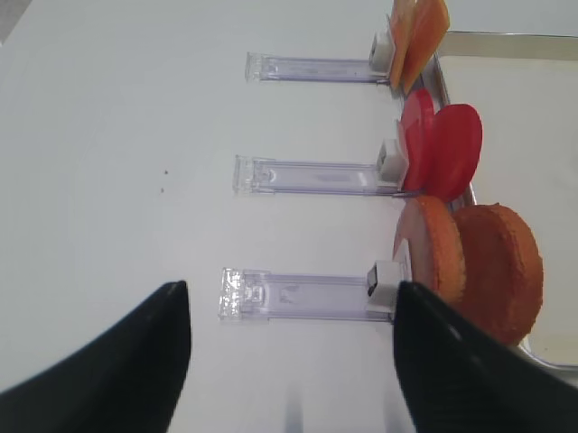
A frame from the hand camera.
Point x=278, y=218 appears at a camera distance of 37.3 cm.
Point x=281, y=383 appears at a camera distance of 29.8 cm.
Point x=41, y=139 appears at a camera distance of 41.6 cm.
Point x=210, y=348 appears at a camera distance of 31.0 cm.
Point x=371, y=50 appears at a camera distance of 46.9 cm.
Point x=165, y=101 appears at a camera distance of 45.0 cm.
